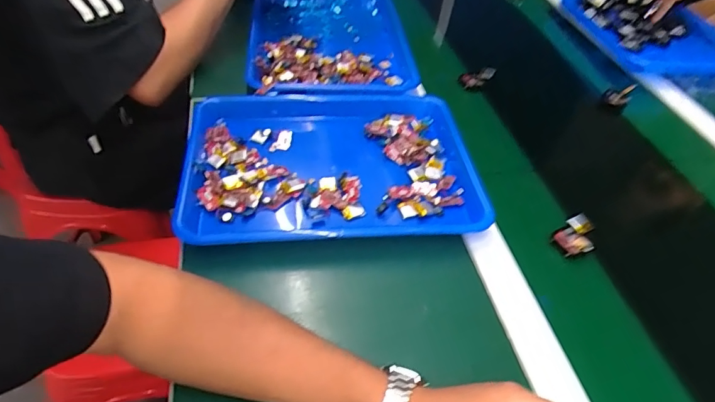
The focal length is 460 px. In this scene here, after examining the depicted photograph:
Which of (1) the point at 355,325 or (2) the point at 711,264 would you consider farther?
(2) the point at 711,264

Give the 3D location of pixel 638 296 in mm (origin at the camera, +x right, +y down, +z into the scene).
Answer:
(739, 251, 1207)

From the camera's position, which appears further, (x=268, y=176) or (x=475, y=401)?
(x=268, y=176)

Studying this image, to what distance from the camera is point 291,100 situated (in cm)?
61.3

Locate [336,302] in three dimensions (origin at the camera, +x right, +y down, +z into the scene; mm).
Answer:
(-20, 98, 437)

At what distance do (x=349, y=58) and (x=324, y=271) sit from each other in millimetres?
372

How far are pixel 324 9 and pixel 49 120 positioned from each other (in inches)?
19.53

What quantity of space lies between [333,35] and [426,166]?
0.367 metres

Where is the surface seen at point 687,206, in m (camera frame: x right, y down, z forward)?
(0.774, 0.015, 1.086)

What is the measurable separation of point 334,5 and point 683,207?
2.995 feet

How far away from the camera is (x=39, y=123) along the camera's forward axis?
0.715 metres

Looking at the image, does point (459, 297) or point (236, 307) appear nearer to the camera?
point (236, 307)

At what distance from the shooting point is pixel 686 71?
78.1 cm

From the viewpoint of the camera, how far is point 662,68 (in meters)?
0.773

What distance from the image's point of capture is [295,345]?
333mm

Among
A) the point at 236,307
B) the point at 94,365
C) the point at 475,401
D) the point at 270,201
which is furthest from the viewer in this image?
the point at 94,365

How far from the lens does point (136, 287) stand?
0.334m

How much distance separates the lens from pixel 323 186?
1.708 ft

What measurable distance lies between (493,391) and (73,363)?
0.622m

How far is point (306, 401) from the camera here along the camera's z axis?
326 millimetres

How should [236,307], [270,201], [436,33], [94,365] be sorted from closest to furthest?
[236,307]
[270,201]
[94,365]
[436,33]

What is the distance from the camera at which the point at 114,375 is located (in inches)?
26.85

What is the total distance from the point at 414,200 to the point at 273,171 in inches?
6.54
